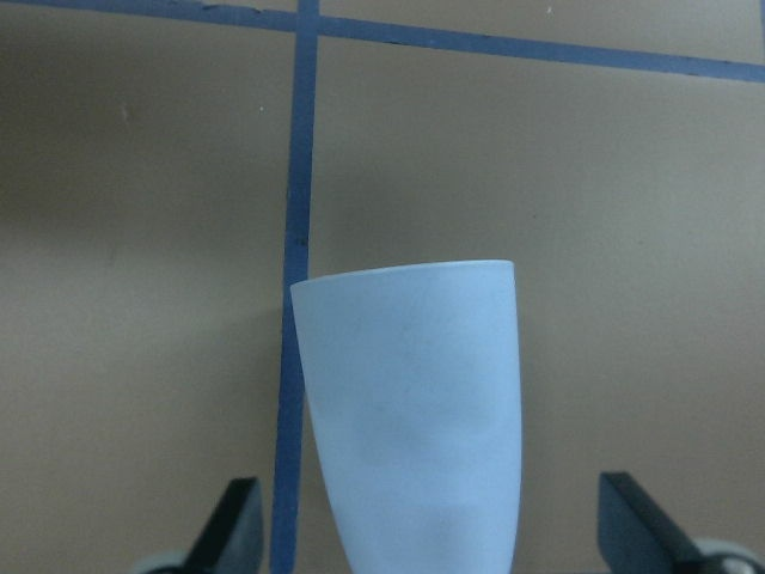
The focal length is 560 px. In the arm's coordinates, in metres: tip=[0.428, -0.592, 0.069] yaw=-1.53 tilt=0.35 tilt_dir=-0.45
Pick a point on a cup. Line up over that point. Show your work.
Cup: at (412, 419)
Going straight down, the gripper lands at: (418, 484)
Offset right in the picture: about -0.002 m
Offset up in the picture: about 0.020 m
Picture right, in the arm's axes = (cos(yaw), sin(yaw)) = (cos(-1.53), sin(-1.53)) = (0.041, -0.999)
Picture up, in the arm's axes = (-sin(yaw), cos(yaw)) = (0.999, 0.041)
Move = offset right * picture right + offset up * picture up = -0.002 * (0.041, -0.999) + 0.020 * (0.999, 0.041) = (0.020, 0.003) m
Goal = tip + move = (0.428, -0.592) + (0.020, 0.003) = (0.448, -0.589) m
Length of the move = sqrt(0.020^2 + 0.003^2) = 0.02022 m
Lined up before the move (within 0.02 m)? 0.02022 >= 0.02, so no
